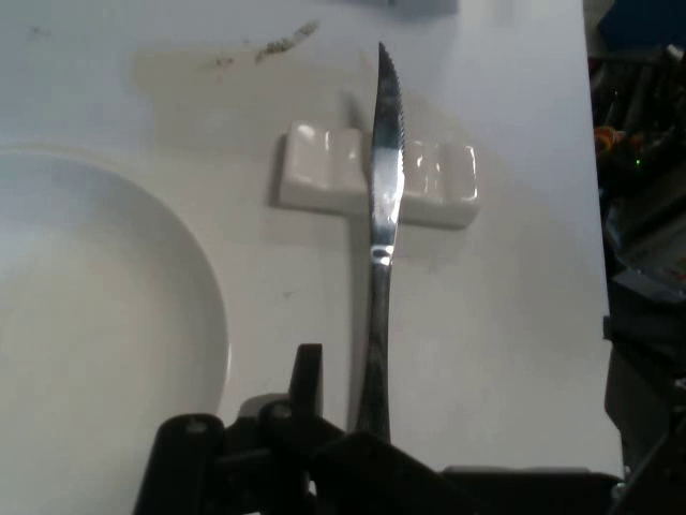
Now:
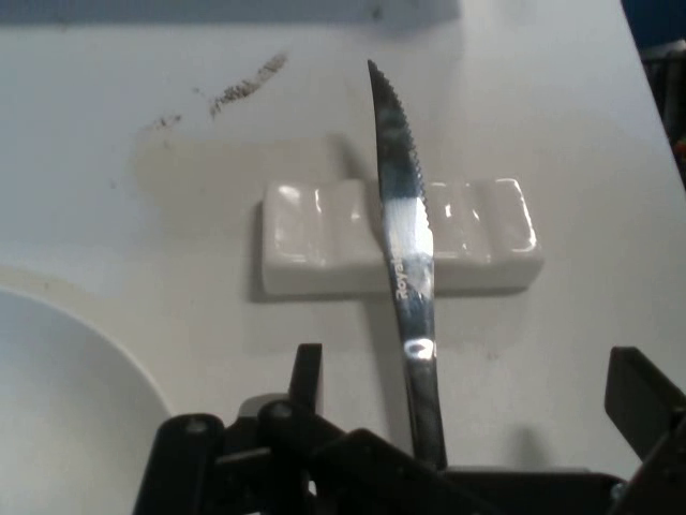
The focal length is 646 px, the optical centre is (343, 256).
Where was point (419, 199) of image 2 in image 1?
[400, 150]
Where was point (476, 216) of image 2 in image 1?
[438, 169]
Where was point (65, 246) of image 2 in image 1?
[139, 145]
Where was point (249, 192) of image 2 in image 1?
[276, 126]
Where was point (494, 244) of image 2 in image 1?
[447, 191]
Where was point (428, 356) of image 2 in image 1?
[387, 263]
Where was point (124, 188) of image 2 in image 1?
[185, 108]
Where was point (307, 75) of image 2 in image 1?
[331, 42]
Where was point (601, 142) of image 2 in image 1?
[545, 129]
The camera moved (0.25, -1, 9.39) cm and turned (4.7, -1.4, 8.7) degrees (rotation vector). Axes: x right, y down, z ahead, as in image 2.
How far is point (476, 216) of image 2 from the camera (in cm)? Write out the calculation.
Same point in image 1: (438, 169)
Lens distortion: small
Corrected for the turn = (438, 169) rotated by (-4.7, 1.4, -8.7) degrees = (443, 208)
Disparity in x = 443 - 476 = -33 px
Pixels from centre = 443 - 343 = 100 px
Depth = (focal length · move right - pixels from centre · move ahead) / disparity = (646 · 0.25 - 100 · 9.39) / (-33) = (161.5 - 939) / (-33) = -777.5 / (-33) = 23.6 cm
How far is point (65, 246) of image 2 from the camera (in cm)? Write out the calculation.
Same point in image 1: (139, 145)
Lens distortion: small
Corrected for the turn = (139, 145) rotated by (-4.7, 1.4, -8.7) degrees = (148, 230)
Disparity in x = 148 - 65 = 83 px
Pixels from centre = 148 - 343 = -195 px
Depth = (focal length · move right - pixels from centre · move ahead) / disparity = (646 · 0.25 - (-195) · 9.39) / 83 = (161.5 - (-1831.05)) / 83 = 1992.55 / 83 = 24.0 cm
